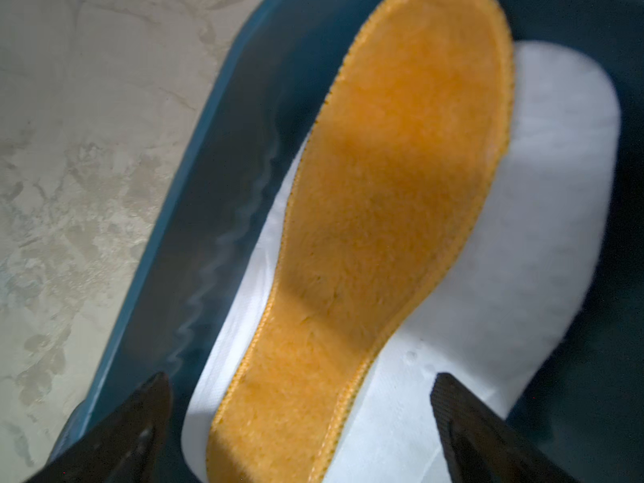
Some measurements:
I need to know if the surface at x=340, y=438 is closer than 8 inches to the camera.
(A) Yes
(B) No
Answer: A
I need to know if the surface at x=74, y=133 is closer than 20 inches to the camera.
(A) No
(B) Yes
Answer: B
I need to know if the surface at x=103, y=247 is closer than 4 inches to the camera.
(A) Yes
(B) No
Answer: B
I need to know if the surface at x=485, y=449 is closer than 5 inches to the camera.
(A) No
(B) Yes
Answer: B
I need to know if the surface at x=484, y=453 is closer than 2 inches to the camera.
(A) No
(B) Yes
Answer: A
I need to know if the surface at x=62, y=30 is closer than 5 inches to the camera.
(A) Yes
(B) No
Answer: B
